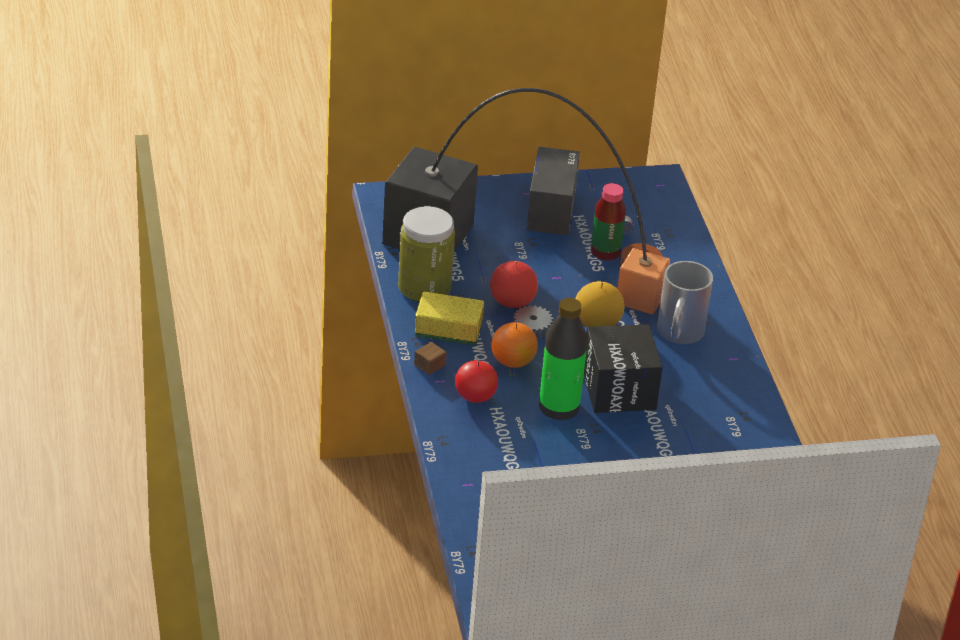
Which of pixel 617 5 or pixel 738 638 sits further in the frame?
pixel 617 5

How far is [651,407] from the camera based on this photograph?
3324 mm

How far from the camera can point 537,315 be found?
11.317ft

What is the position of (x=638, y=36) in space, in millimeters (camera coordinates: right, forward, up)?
(260, 3884, 466)

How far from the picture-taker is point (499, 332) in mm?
3359

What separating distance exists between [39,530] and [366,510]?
578 millimetres

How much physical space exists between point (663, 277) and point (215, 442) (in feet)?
3.915

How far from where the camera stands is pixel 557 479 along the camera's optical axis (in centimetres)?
272.6

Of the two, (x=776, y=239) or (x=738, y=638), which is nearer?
(x=738, y=638)

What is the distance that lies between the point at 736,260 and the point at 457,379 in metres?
1.707

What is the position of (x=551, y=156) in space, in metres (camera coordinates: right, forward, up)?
(0.111, 3.668, 0.254)

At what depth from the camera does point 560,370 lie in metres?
3.244

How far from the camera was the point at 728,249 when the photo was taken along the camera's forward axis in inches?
193.85

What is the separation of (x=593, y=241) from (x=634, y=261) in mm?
125

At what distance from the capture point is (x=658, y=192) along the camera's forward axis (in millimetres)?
3741

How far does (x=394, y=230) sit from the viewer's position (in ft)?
11.688

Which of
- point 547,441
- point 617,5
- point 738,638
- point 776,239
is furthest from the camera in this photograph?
point 776,239
